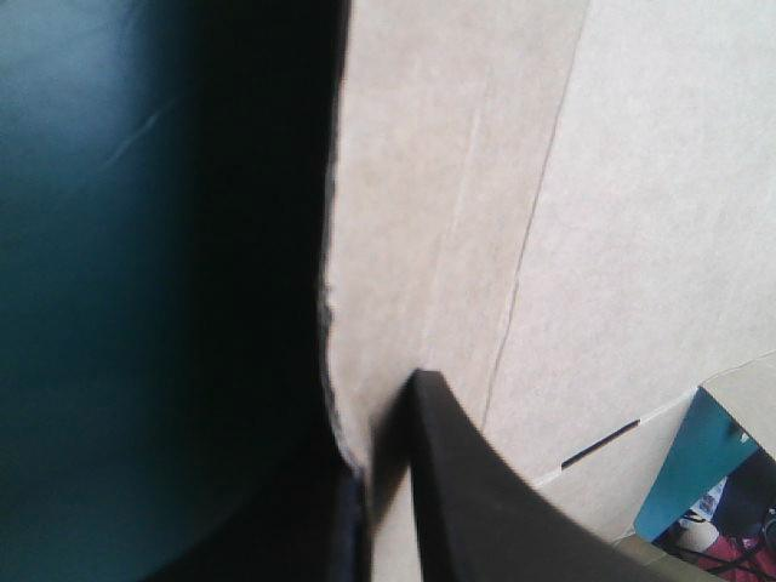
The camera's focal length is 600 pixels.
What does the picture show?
A close-up of pale, creased cardboard beside a dark teal surface, with blurry dark gripper parts at the bottom and some clutter in the lower right corner.
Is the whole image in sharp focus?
No, the dark shape at the bottom is blurry, while parts of the pale surface are clearer.
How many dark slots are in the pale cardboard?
One
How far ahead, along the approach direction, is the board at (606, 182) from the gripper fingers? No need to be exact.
Something like 53 millimeters.
